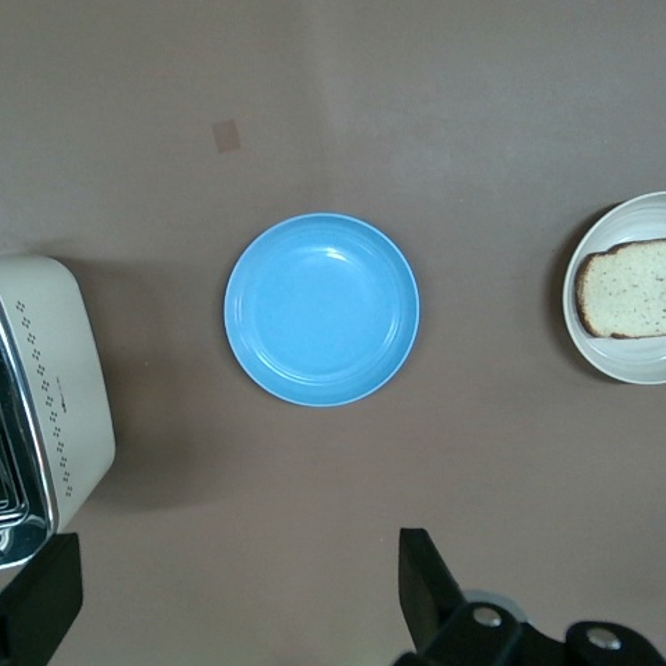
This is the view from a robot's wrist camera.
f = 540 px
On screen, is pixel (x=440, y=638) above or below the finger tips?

below

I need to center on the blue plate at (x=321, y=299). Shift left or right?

right

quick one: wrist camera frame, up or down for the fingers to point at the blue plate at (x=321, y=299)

up

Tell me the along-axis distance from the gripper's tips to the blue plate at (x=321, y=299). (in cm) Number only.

40.7

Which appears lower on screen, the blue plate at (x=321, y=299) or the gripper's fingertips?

the gripper's fingertips

